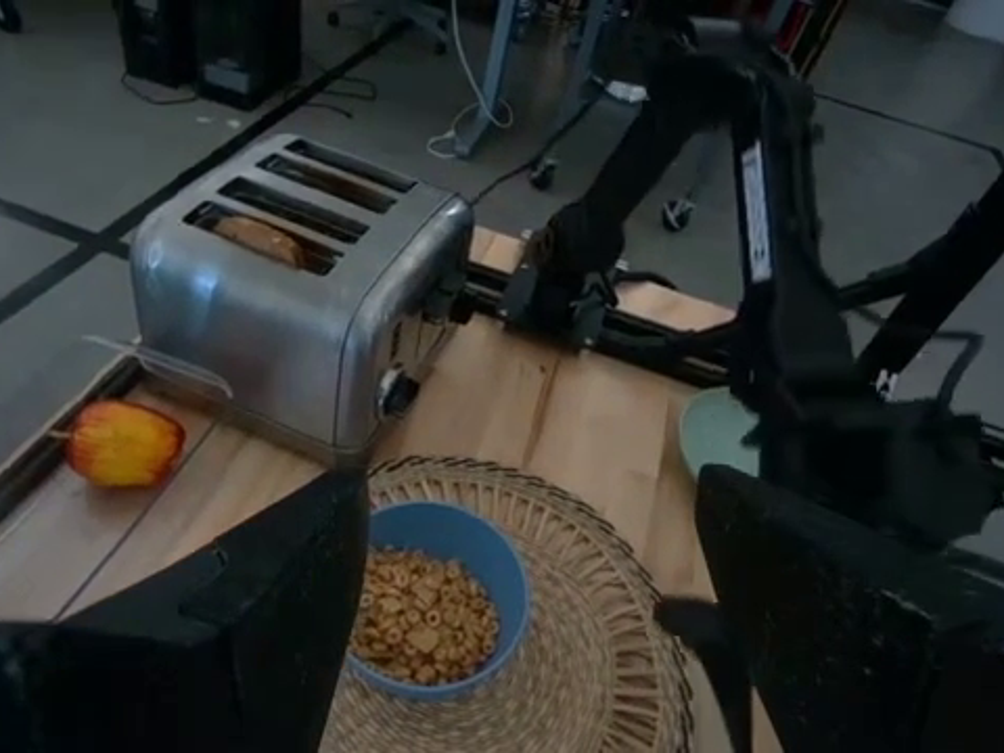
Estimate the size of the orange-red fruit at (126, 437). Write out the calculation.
Physical size ≈ 6.9 cm
Opposite edges: (110, 487), (137, 405)
Apparent size = √((137 - 110)² + (487 - 405)²) = 86 px
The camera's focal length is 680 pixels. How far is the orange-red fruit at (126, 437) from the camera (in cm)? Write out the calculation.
Depth = focal length · physical size / apparent size = 680 · 6.9 / 86 = 54.6 cm
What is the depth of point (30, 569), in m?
0.52
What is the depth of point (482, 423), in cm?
72.4
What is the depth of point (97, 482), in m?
0.55
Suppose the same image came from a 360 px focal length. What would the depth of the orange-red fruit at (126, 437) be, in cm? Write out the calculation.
Depth = focal length · physical size / apparent size = 360 · 6.9 / 86 = 28.9 cm
